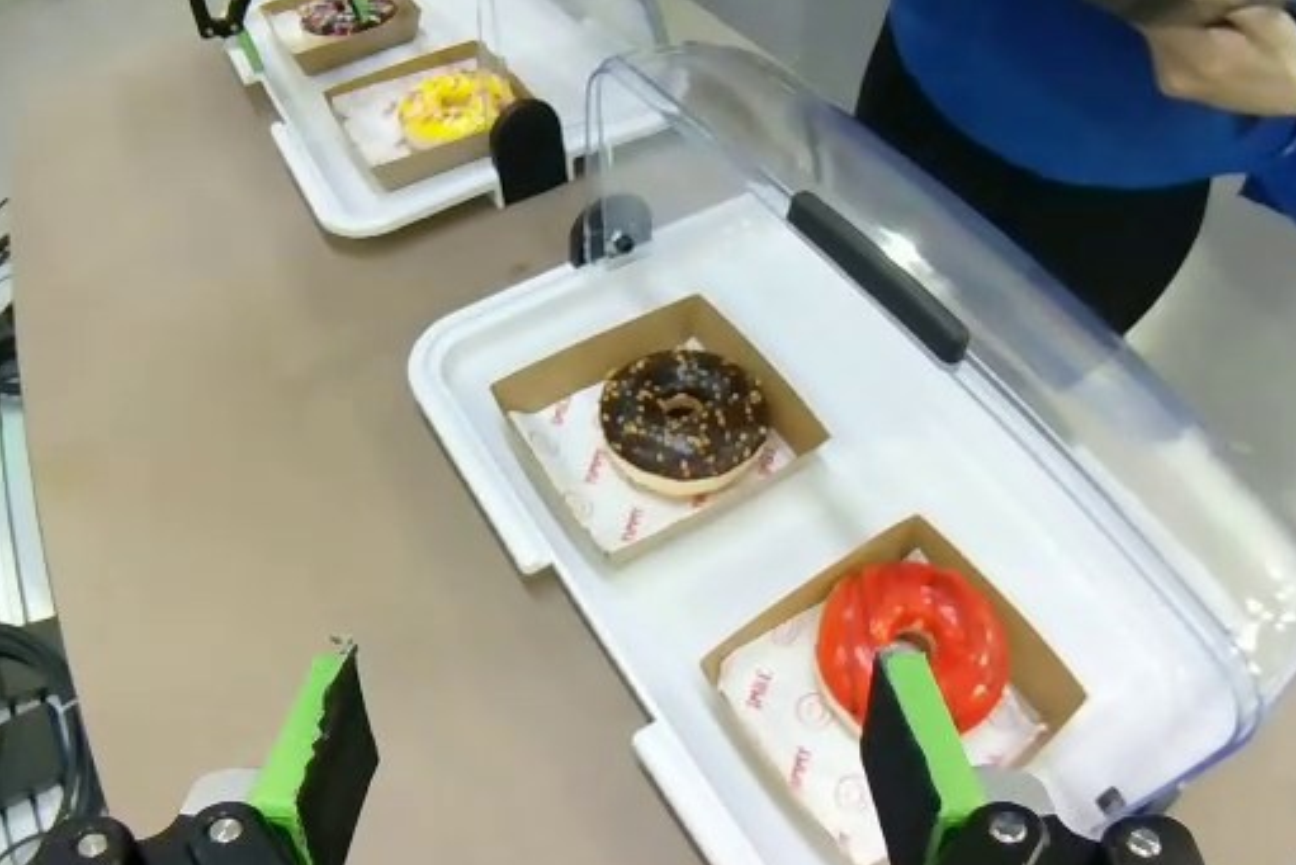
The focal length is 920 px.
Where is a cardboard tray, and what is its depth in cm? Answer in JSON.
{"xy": [318, 57], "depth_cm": 76.4}
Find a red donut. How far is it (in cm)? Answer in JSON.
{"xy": [926, 604], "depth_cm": 41.0}
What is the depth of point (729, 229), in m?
0.61
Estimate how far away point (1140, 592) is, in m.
0.44
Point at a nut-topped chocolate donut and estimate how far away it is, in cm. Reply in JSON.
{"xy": [683, 412], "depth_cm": 49.5}
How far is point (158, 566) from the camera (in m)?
0.48
